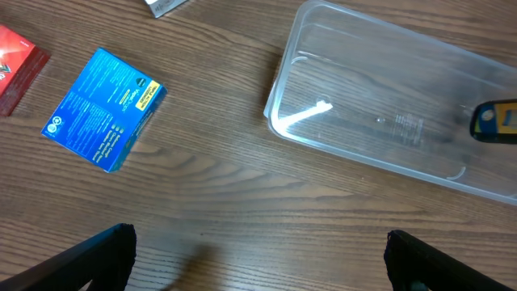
Question: How far does the hand have to reach forward to get level with the red box near x=16, y=69?
Answer: About 0.206m

Question: how much do i slide the jaws over and up or down so they're lined up on the red box near x=16, y=69
Answer: Left: 0.252m / up: 0.025m

Question: Looking at the image, how far left or right of the fingertips is the blue box near x=104, y=108?
Answer: Left: 0.166m

Question: Where's the container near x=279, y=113 relative to the claw, left or right?
Answer: Right

